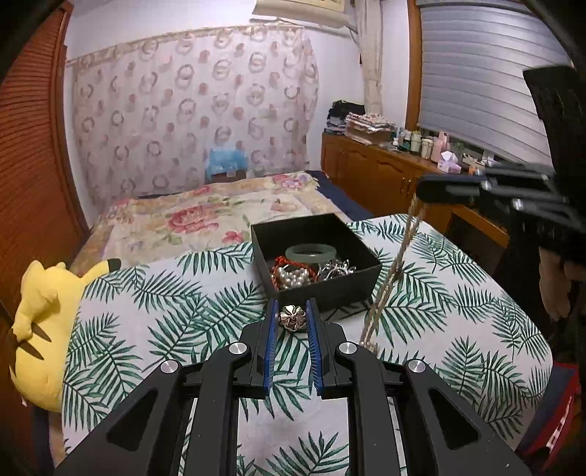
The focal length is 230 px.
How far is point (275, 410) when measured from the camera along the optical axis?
6.49 inches

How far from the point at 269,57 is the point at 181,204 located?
1.547 metres

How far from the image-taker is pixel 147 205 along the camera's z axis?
3.629 ft

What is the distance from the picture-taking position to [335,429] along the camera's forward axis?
0.492ft

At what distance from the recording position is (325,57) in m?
1.597

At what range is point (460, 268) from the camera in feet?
1.074

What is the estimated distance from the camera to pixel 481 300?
0.264 meters

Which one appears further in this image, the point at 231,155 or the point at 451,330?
the point at 231,155

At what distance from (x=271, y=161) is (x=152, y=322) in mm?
2036

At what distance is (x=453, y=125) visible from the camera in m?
1.211

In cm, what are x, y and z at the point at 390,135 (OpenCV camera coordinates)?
(82.5, -95.6, 159.6)

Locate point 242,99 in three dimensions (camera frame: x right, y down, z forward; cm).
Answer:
(-44.5, -132.1, 162.9)

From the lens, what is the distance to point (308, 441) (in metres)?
0.141

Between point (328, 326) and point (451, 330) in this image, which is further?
point (451, 330)

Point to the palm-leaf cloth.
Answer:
[165,322]

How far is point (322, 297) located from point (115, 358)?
25.6 cm

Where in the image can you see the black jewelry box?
(315, 253)

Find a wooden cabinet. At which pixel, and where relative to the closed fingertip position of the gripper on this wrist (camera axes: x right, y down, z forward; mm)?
[381,176], offset (665, -582, 1409)

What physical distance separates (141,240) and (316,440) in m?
1.025

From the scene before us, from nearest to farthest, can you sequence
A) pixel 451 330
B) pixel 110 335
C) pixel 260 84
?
pixel 110 335 < pixel 451 330 < pixel 260 84

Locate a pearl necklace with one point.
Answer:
(388, 278)

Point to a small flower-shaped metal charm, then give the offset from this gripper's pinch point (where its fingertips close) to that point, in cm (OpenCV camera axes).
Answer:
(292,318), offset (0.0, 0.5, -0.3)

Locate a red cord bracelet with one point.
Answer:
(276, 264)
